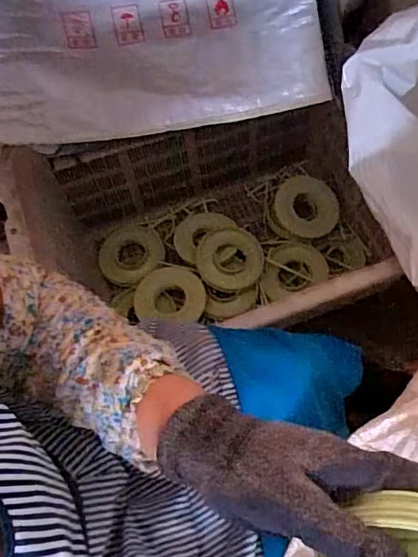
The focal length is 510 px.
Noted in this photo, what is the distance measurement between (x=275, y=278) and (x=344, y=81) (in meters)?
0.40

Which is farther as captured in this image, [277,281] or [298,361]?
[277,281]

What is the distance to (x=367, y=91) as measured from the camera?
692 millimetres

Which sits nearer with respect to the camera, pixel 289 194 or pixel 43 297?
pixel 43 297

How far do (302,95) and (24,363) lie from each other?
0.67 meters

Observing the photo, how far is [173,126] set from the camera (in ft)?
2.78

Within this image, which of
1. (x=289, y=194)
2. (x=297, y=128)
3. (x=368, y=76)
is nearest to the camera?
(x=368, y=76)

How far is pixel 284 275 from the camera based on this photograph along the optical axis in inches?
38.10

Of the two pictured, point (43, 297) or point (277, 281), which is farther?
point (277, 281)

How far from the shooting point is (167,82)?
841 millimetres

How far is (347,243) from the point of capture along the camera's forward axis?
0.99 meters

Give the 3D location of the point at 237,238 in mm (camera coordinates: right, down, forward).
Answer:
(55, -77, 973)

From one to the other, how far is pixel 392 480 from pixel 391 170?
1.744 ft

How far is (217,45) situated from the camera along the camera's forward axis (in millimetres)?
841

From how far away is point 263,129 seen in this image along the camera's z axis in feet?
3.04

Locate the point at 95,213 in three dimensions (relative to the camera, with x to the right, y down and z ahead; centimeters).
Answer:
(-21.8, -12.6, 99.3)

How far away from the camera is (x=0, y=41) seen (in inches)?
31.00

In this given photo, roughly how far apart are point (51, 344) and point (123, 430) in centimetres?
8.5

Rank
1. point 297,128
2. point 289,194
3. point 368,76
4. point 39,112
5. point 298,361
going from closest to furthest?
point 298,361, point 368,76, point 39,112, point 297,128, point 289,194

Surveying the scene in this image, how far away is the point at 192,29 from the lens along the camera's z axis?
2.735 ft

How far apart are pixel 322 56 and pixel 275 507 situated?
752 mm

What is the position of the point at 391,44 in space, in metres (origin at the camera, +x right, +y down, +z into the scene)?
(0.233, -0.300, 0.638)

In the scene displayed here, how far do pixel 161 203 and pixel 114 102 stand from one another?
0.797ft
